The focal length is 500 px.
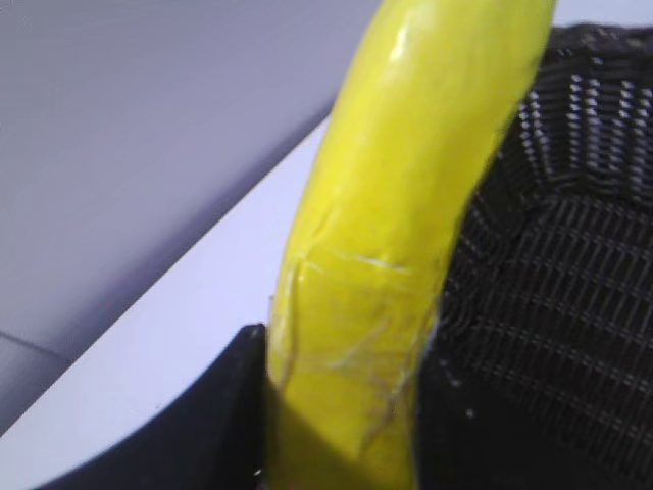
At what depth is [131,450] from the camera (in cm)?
7.1

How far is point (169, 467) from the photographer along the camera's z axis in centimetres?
6.6

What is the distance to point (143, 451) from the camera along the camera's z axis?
0.07 m

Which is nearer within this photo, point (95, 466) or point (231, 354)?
point (95, 466)

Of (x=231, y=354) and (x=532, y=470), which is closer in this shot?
(x=532, y=470)

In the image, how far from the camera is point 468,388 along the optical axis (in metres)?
0.09

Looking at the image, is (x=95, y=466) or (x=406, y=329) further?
(x=406, y=329)

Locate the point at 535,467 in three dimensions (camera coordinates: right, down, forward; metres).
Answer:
(0.027, 0.031, 0.066)

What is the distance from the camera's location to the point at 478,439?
74 mm

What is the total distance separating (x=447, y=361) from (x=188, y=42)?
0.38 meters

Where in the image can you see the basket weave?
(571,256)

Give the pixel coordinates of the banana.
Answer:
(408, 204)

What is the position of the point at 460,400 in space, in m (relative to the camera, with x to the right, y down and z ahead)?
(0.022, 0.029, 0.085)

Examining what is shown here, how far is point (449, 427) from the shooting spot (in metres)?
0.08

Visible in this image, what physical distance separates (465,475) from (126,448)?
0.05 m

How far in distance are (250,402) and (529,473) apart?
52 mm

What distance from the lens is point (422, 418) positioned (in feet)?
0.33

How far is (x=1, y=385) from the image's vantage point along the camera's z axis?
469 millimetres
